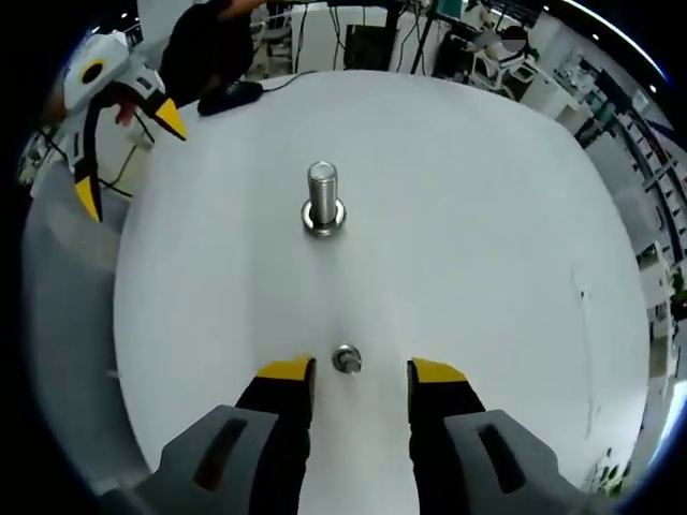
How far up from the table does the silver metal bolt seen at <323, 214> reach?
About 6.7cm.
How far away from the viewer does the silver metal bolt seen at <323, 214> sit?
About 16.6cm.
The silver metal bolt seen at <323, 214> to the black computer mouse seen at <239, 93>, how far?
About 27.4cm.
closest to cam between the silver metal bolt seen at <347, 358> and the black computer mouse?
The silver metal bolt.
